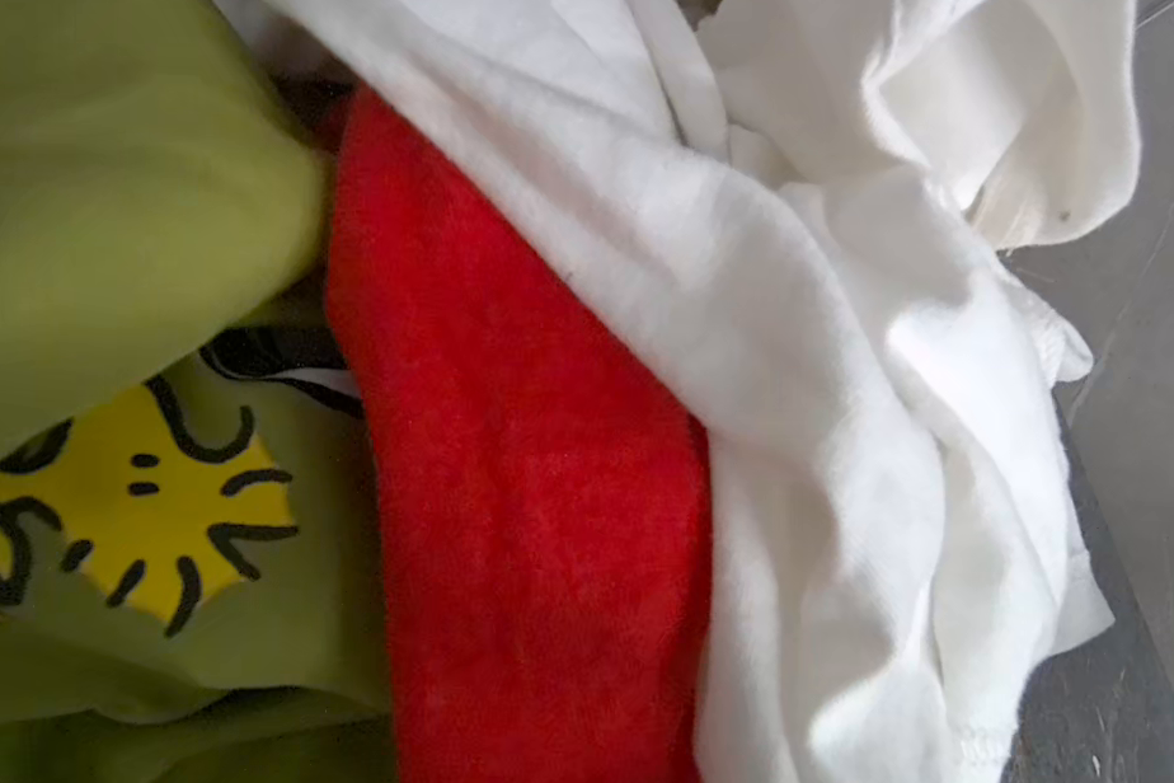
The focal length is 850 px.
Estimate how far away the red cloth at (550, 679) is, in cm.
10.8
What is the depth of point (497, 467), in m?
0.11
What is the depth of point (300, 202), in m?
0.11
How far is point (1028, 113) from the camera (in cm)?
15.8
